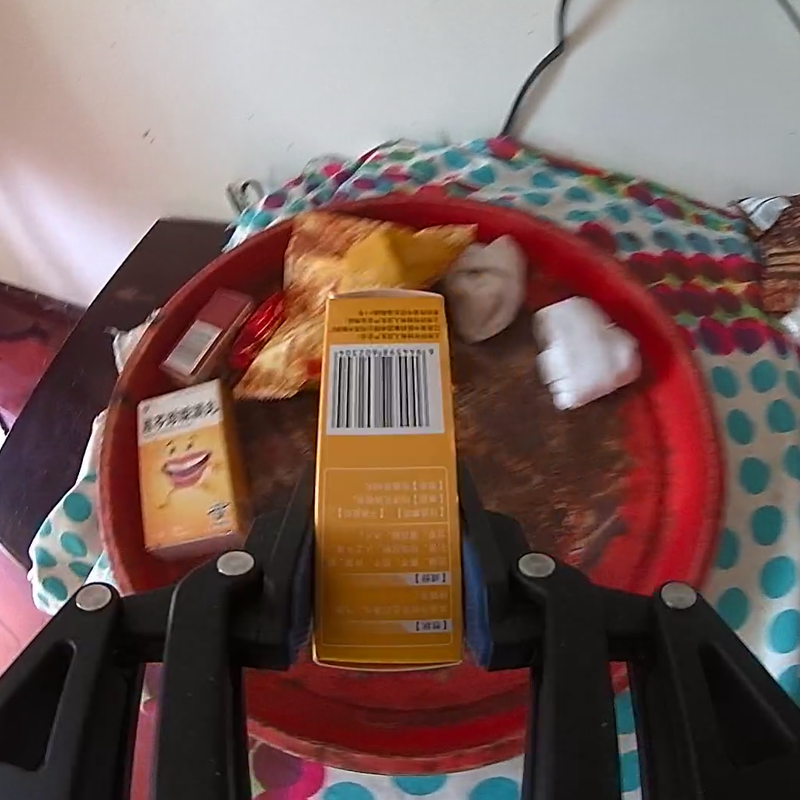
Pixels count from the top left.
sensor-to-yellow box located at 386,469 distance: 9.9 cm
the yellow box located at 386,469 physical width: 2.9 cm
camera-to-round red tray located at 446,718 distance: 16.4 cm
